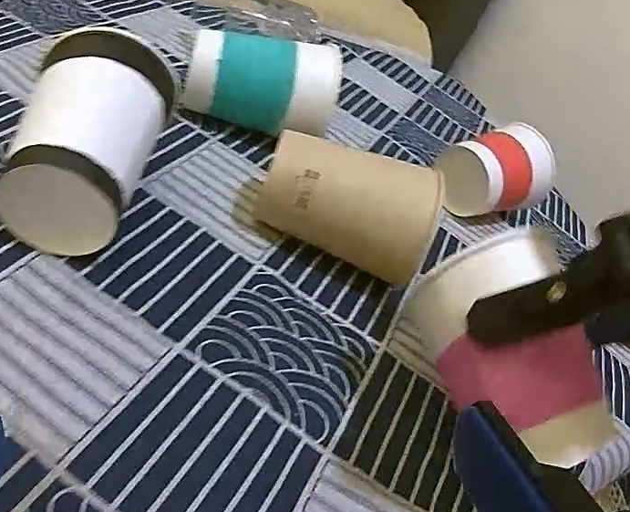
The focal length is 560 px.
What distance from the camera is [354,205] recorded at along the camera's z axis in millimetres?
276

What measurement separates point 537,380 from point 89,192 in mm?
183

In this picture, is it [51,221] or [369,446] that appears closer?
[51,221]

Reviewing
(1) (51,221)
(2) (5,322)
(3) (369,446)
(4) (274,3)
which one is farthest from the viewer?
(4) (274,3)

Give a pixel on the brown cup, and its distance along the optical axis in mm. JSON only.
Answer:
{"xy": [353, 203], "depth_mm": 276}

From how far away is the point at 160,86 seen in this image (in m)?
0.253

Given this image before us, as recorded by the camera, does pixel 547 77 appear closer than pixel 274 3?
No

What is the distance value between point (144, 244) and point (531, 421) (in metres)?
0.186

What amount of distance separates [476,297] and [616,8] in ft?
2.794

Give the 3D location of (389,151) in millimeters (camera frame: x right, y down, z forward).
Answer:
(61, -83, 446)

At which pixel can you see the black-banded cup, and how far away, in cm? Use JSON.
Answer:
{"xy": [84, 149], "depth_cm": 20.1}

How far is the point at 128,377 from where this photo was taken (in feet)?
0.660

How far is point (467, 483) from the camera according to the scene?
0.109m

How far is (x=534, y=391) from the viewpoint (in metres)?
0.196

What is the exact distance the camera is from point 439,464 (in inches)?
9.53

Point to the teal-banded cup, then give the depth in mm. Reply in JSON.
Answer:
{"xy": [263, 80], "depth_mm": 329}

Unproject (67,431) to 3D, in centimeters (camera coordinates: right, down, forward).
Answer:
(-8.3, 6.1, 17.3)

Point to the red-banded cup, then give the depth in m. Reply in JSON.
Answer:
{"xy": [503, 168], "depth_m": 0.399}

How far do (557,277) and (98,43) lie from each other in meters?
0.216

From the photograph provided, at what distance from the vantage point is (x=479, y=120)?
63.0 cm

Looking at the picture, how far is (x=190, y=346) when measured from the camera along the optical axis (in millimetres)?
226
